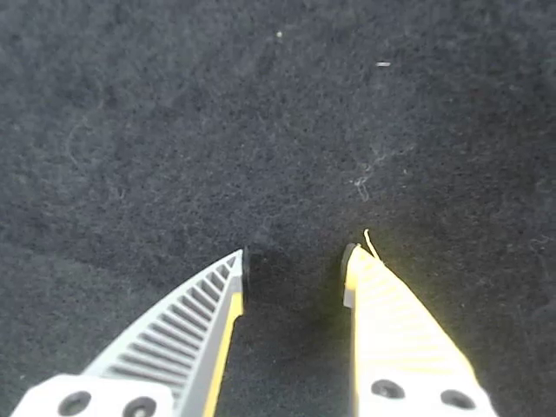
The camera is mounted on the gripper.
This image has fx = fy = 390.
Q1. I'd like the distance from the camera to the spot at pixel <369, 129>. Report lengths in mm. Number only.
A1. 120

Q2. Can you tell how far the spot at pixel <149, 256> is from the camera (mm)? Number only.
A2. 138

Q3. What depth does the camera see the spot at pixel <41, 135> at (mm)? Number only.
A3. 125

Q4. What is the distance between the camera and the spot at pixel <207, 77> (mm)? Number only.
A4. 118

